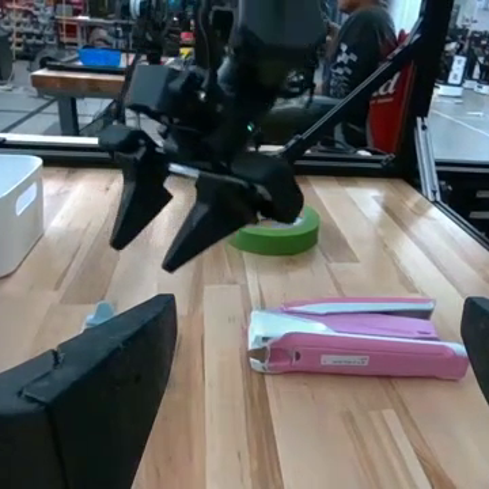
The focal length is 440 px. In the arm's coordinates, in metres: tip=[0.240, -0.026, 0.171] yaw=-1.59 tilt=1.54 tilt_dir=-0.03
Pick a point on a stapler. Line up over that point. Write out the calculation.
Stapler: at (368, 334)
Spot straight below the gripper: below the picture
Offset right in the picture ≈ 0.064 m
Offset up in the picture ≈ 0.197 m
Picture right, in the arm's axes = (cos(yaw), sin(yaw)) = (cos(-1.59), sin(-1.59)) = (-0.019, -1.000)
Picture up, in the arm's axes = (-sin(yaw), cos(yaw)) = (1.000, -0.019)
Move = offset right · picture right + offset up · picture up = 0.064 · (-0.019, -1.000) + 0.197 · (1.000, -0.019) = (0.196, -0.068) m
New position = tip + move = (0.240, -0.026) + (0.196, -0.068) = (0.436, -0.094) m
Distance to move = √(0.196² + (-0.068)²) = 0.207 m
Lined up before the move (within 0.02 m)? 0.207 ≥ 0.02, so no
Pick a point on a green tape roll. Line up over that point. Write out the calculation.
Green tape roll: at (272, 238)
Spot straight below the gripper: below the picture
Offset right in the picture ≈ -0.016 m
Offset up in the picture ≈ 0.374 m
Picture right, in the arm's axes = (cos(yaw), sin(yaw)) = (cos(-1.59), sin(-1.59)) = (-0.019, -1.000)
Picture up, in the arm's axes = (-sin(yaw), cos(yaw)) = (1.000, -0.019)
Move = offset right · picture right + offset up · picture up = -0.016 · (-0.019, -1.000) + 0.374 · (1.000, -0.019) = (0.374, 0.009) m
New position = tip + move = (0.240, -0.026) + (0.374, 0.009) = (0.614, -0.017) m
Distance to move = √(0.374² + 0.009²) = 0.374 m
Lined up before the move (within 0.02 m)? 0.374 ≥ 0.02, so no
